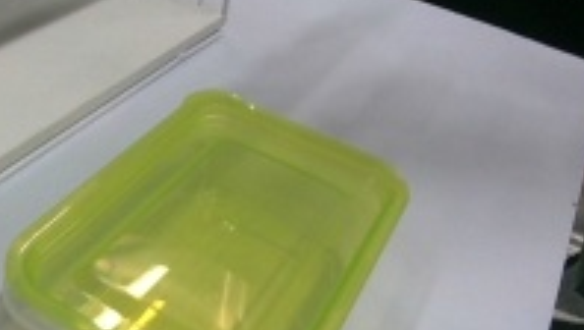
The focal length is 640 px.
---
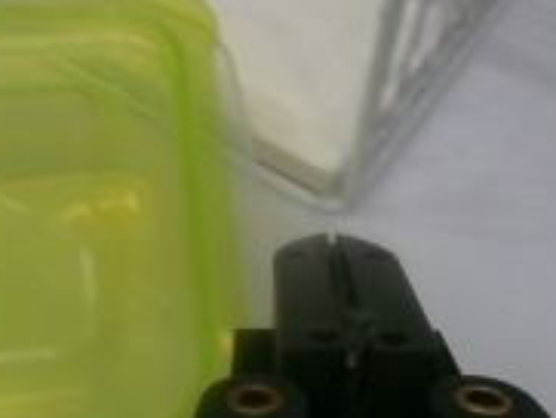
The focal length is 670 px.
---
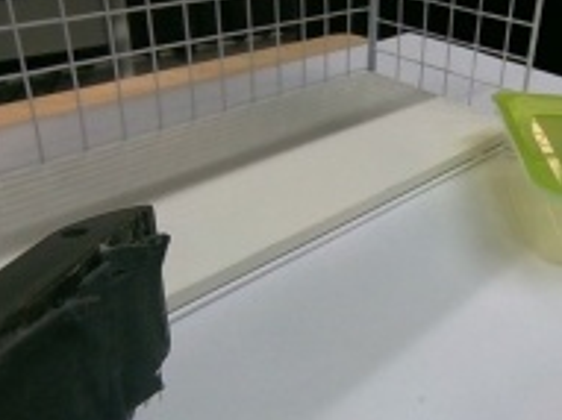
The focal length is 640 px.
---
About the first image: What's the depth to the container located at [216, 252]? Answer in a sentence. It's 0.299 m away.
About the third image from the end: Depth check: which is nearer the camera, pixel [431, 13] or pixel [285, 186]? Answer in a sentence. That would be pixel [285, 186].
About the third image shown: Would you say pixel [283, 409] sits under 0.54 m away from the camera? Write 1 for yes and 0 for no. 1
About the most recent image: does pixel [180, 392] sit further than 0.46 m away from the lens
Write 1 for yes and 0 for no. 0
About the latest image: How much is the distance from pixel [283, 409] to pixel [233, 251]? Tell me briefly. ~0.095 m
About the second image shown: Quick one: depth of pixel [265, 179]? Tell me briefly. 0.186 m from the camera.
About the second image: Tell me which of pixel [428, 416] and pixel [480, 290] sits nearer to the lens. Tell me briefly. Pixel [428, 416], it seems.
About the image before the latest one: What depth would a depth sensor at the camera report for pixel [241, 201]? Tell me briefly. Somewhere near 0.182 m.
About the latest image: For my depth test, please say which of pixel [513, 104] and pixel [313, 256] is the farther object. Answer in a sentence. Pixel [513, 104], it's more distant.
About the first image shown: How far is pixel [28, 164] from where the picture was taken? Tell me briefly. 0.316 m from the camera.
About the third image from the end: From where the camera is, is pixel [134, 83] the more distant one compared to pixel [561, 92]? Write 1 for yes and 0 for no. 0
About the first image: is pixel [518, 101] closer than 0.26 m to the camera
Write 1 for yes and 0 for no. 0
